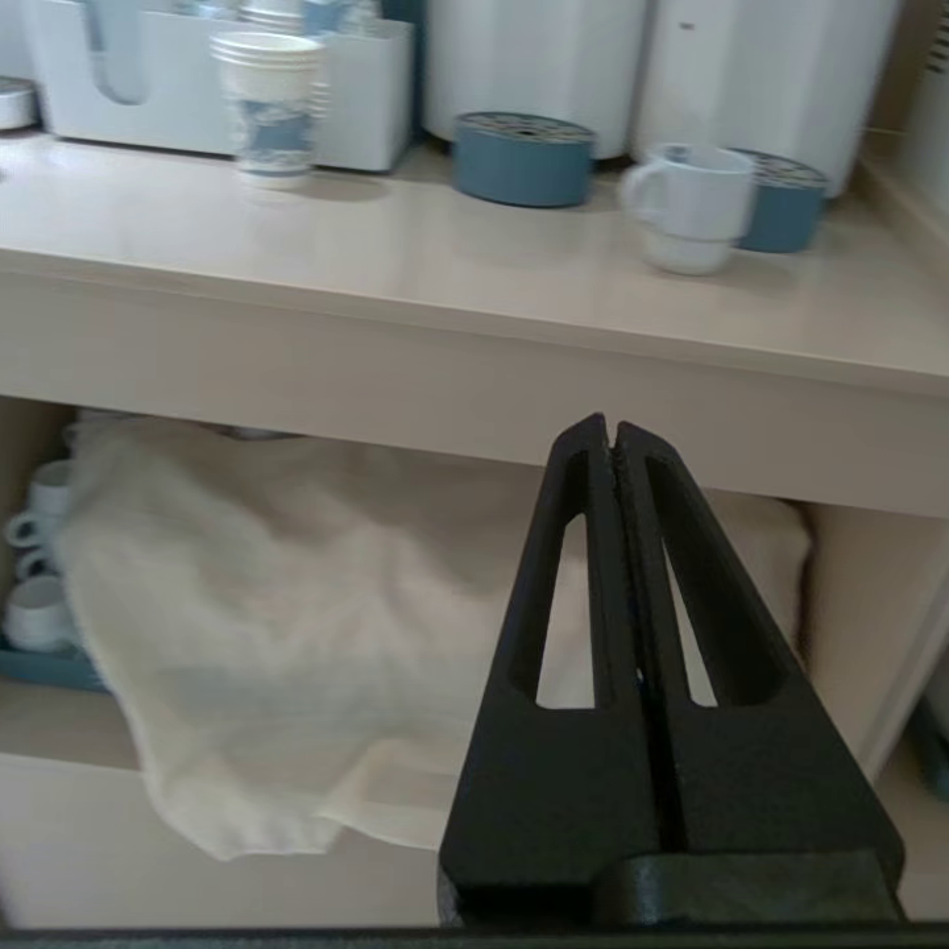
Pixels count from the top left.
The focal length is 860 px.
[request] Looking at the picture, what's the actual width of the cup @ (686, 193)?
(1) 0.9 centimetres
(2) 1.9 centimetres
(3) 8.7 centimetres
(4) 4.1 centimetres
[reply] 3
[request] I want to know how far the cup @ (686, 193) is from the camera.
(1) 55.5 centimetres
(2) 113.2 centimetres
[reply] 1
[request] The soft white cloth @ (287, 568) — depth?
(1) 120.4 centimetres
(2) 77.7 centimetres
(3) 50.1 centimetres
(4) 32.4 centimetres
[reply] 2
